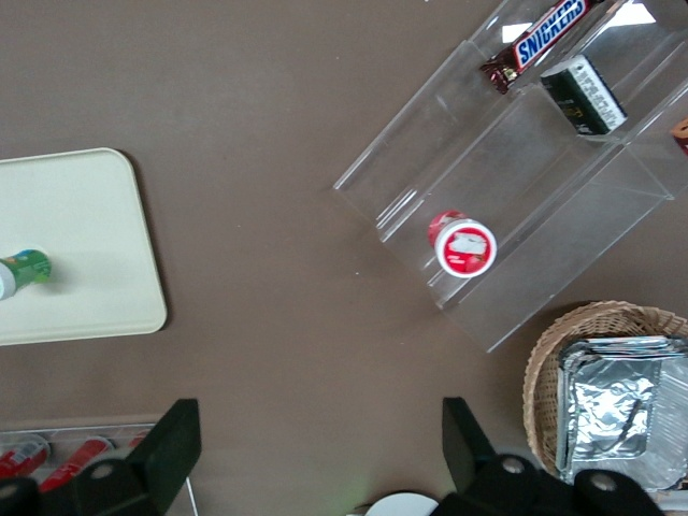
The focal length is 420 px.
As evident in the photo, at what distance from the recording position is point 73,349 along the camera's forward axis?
63.0cm

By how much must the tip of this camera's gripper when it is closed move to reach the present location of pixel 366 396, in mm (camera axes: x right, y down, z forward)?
(35, 155, 471)

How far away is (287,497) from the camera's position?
0.682m

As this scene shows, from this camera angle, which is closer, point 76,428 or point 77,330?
point 77,330

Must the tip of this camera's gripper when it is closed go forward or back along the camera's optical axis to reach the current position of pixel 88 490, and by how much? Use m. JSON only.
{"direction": "back", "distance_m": 0.066}

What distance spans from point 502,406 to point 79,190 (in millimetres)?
682

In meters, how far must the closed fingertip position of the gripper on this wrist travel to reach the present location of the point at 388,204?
0.419

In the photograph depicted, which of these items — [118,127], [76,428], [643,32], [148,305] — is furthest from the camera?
[76,428]

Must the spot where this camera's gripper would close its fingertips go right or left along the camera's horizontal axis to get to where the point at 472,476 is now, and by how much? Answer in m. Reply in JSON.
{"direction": "right", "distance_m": 0.040}

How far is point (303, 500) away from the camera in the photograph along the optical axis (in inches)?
26.86

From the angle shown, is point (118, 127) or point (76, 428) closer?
point (118, 127)

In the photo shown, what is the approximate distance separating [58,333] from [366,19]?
62.4 cm

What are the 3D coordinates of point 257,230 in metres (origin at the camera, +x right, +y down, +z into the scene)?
(-0.125, -0.038, 0.568)

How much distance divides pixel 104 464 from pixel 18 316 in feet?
2.243

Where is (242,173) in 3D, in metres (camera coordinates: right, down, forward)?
(-0.141, -0.113, 0.549)

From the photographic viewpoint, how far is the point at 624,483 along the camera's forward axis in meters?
0.087

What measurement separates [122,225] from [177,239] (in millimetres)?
80

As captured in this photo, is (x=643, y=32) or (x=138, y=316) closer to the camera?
(x=643, y=32)

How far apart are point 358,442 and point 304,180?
41.1 centimetres

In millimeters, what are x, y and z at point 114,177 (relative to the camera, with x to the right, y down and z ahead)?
(-317, -109, 556)

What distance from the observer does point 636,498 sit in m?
0.084

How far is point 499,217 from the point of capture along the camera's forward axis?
1.778ft

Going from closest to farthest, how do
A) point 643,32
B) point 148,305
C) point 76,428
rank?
point 643,32 < point 148,305 < point 76,428

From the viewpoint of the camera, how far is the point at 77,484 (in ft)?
0.302

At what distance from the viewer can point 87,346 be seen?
2.059 feet

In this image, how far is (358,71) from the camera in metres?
0.510

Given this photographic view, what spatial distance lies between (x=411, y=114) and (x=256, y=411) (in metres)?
0.489
